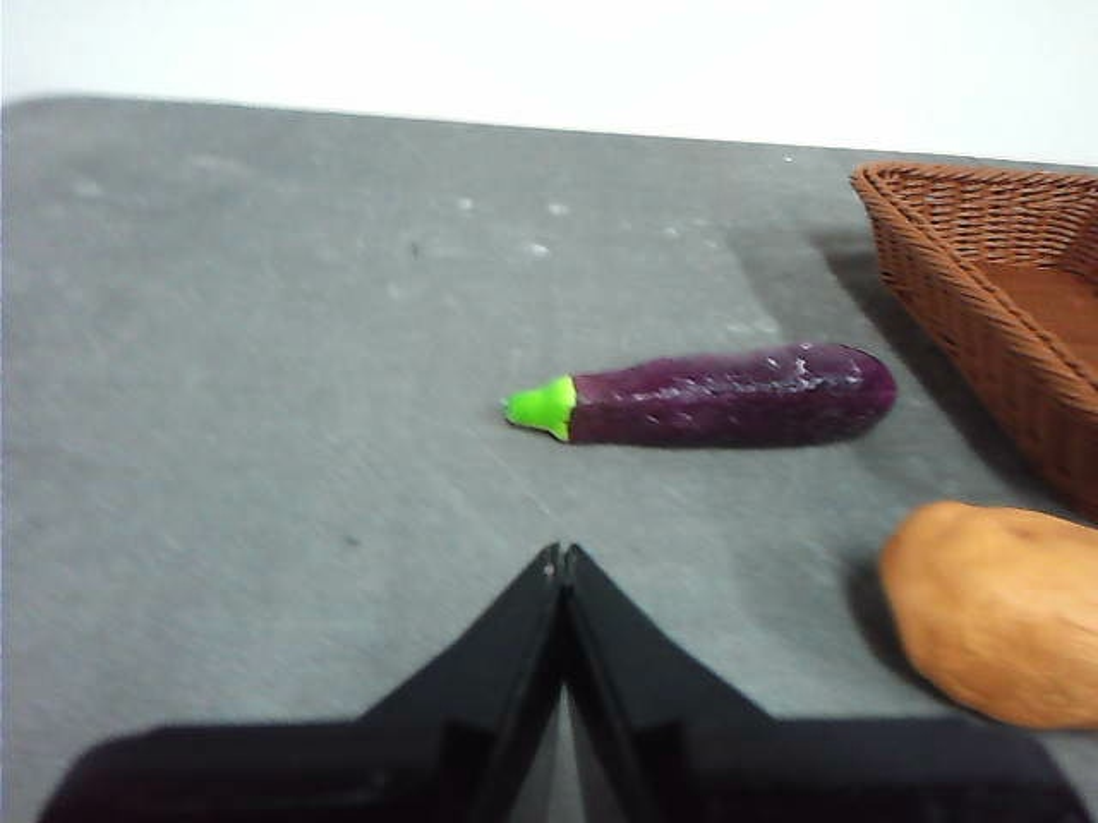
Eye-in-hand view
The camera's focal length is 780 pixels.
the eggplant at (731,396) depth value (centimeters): 32
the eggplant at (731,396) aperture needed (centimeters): 4
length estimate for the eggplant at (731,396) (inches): 7
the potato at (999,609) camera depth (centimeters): 22
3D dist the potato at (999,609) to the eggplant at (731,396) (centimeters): 13
